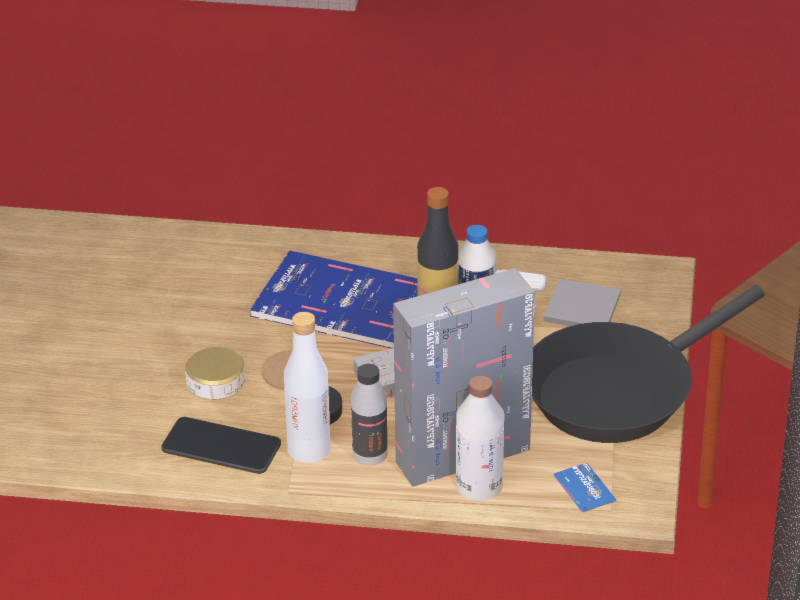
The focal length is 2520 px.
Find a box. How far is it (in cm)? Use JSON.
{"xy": [455, 355], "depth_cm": 334.5}
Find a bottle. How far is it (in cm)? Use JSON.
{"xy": [437, 247], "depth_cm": 363.2}
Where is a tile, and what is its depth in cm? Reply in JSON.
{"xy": [581, 303], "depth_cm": 375.7}
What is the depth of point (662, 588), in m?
4.609
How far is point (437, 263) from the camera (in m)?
3.643
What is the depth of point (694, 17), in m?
6.163
